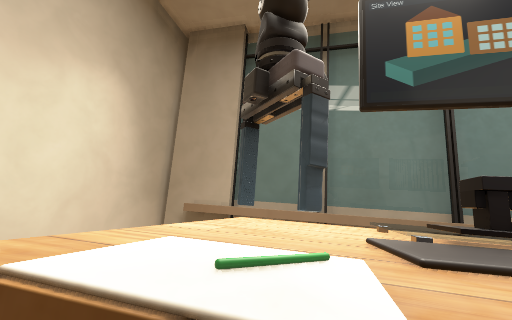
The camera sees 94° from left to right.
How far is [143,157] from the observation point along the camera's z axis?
8.082 feet

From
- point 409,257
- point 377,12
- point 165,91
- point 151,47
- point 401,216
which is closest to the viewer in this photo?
point 409,257

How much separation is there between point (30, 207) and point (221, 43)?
244.6 cm

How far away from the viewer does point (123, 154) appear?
221.5 cm

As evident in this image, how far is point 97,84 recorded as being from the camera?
6.390 ft

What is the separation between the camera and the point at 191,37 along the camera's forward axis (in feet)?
10.044

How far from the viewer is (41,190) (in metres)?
1.572

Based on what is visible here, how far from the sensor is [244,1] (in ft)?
8.420

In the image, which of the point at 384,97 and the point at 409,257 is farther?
the point at 384,97

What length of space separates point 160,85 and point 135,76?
1.231ft

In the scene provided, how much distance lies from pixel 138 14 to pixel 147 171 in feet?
5.156

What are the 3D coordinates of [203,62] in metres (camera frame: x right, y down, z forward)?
(-0.646, -1.200, 2.934)

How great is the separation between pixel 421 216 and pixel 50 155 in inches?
118.22

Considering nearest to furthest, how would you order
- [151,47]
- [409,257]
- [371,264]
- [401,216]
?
[371,264], [409,257], [401,216], [151,47]

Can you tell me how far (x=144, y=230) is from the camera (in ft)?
1.733

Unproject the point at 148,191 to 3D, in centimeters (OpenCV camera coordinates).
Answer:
(-114.7, 33.6, 254.4)

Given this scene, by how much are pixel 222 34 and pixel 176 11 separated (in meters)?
0.567

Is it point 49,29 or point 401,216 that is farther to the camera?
point 401,216

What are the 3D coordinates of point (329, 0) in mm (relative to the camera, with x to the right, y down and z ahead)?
(765, -1659, 2480)

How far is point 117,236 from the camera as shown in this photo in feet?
1.403

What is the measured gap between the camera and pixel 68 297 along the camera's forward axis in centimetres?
16.8

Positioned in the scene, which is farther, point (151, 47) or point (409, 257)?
point (151, 47)

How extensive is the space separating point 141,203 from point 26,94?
4.307 feet
